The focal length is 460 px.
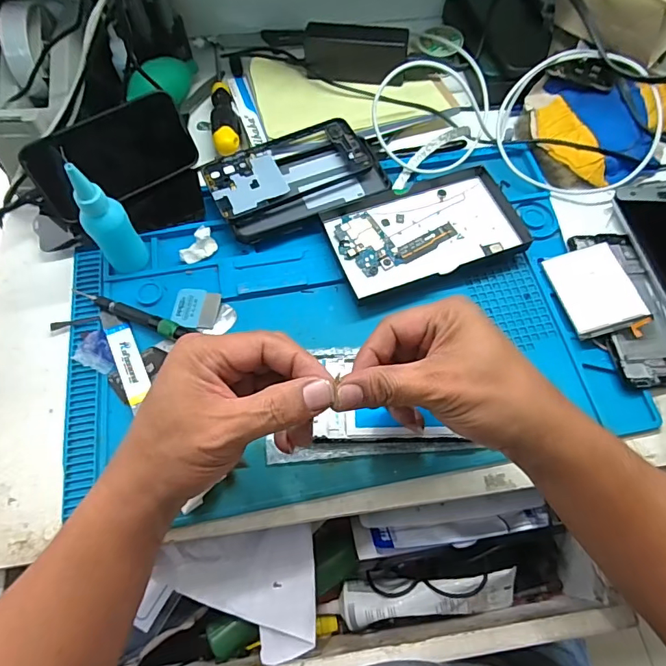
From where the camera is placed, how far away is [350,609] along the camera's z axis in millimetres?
381

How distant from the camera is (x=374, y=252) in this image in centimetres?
43.6

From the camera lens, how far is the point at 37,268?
44.3cm

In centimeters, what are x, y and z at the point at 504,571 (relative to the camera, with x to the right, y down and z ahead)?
(14.1, 19.6, 37.9)

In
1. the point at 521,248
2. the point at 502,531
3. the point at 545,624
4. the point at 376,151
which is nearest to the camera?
the point at 545,624

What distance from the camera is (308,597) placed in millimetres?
359

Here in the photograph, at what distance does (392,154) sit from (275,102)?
0.152 metres

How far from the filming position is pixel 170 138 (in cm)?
46.8

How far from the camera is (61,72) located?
453 mm

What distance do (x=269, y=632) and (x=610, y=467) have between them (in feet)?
0.886

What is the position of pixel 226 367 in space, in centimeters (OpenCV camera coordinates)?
(-6.3, 2.0, 27.2)

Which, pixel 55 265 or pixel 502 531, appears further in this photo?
pixel 55 265

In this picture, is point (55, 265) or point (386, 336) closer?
point (386, 336)

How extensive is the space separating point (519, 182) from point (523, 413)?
0.320 m

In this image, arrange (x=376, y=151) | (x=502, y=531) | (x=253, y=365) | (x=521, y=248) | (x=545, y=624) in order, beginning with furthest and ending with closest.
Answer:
(x=376, y=151) → (x=521, y=248) → (x=502, y=531) → (x=545, y=624) → (x=253, y=365)

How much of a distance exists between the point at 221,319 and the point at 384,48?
35.5cm

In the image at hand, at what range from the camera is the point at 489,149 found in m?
0.495

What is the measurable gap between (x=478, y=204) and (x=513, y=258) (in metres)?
0.066

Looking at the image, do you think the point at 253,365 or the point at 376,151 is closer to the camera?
the point at 253,365

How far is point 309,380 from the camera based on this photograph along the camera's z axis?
0.259m

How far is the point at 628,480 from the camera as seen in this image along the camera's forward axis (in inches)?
10.31

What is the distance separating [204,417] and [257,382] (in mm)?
62

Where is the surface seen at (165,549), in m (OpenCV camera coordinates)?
(-0.141, 0.182, 0.388)
